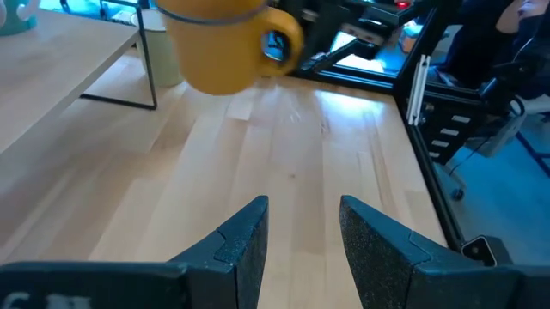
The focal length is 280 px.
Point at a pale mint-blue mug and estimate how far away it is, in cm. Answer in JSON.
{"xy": [23, 21], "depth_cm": 35.1}
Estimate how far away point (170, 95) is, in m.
0.554
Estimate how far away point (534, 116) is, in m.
2.528
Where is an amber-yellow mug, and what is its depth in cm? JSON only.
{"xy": [218, 29], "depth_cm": 23.0}
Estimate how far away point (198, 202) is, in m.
0.398
